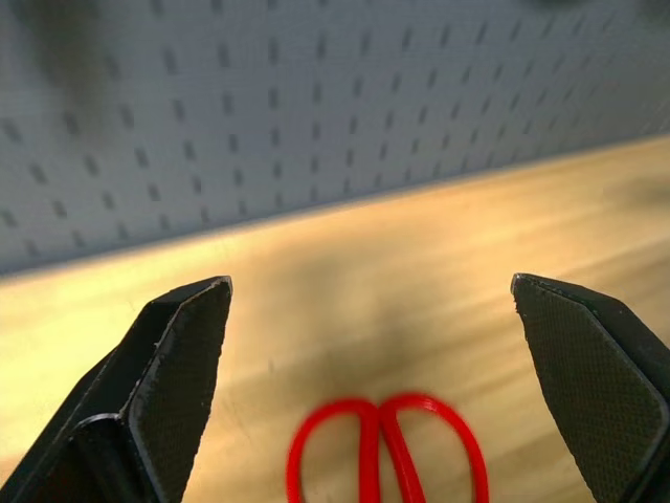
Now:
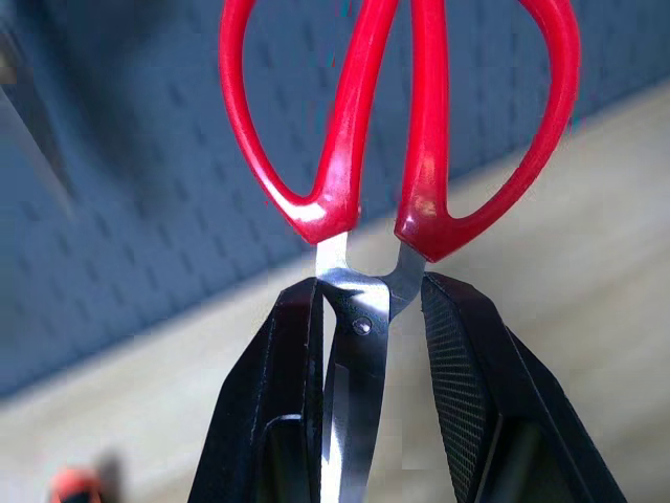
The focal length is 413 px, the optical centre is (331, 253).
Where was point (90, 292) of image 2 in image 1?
out of view
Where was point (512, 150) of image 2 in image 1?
[455, 168]
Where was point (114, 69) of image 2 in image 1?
out of view
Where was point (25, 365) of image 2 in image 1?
out of view
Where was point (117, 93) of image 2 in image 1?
out of view
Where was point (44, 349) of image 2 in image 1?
out of view
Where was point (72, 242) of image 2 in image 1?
out of view
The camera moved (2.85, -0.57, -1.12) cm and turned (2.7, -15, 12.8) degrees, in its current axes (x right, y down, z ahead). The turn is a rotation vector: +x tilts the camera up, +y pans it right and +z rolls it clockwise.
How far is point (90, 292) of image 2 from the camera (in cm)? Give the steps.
Match in image 1: out of view, so can't triangulate
Depth by eye: about 28.0 cm
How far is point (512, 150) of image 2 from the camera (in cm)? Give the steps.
Match in image 1: (455, 168)
Lens distortion: small
Without the rotation = (455, 168) rotated by (-2.7, 15, -12.8) degrees = (559, 139)
Parallax in x = 559 - 512 = 47 px
Pixels from centre = 559 - 331 = 228 px
Depth = (focal length * move right - pixels from centre * move ahead) / parallax = (413 * 2.85 - 228 * (-1.12)) / 47 = (1177.05 - (-255.36)) / 47 = 1432.41 / 47 = 30.5 cm
